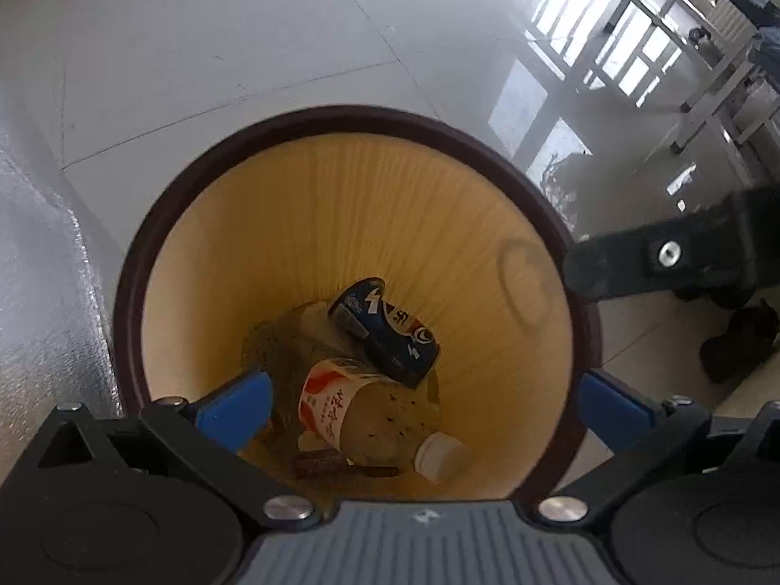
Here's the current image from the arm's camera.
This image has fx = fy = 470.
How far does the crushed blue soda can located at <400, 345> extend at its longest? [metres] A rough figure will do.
0.10 meters
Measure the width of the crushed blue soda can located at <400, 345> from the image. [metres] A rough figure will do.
0.05 meters
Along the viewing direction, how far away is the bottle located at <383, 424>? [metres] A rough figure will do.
0.30 meters
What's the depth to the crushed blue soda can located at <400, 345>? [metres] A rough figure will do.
0.39 meters
